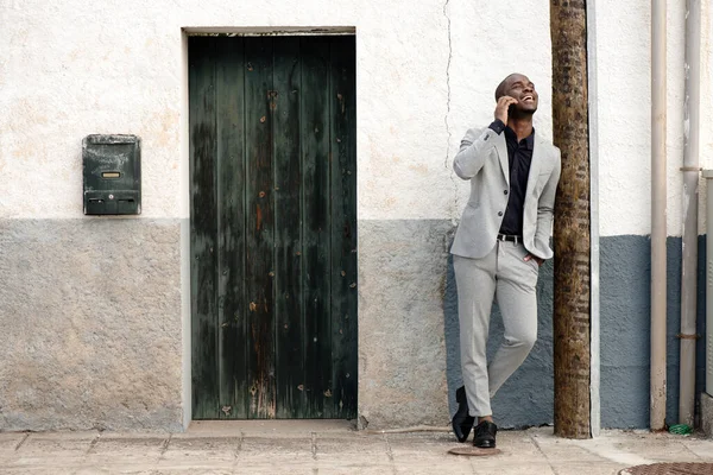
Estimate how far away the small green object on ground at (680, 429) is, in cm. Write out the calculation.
Endpoints: (668, 427), (692, 430)
Actual size ≈ 13.6 cm
Apparent size = √((692 - 668)² + (430 - 427)²) = 24 px
Focal length ≈ 1210 px
Depth = focal length × actual size / apparent size = 1210 × 13.6 / 24 = 685.7 cm
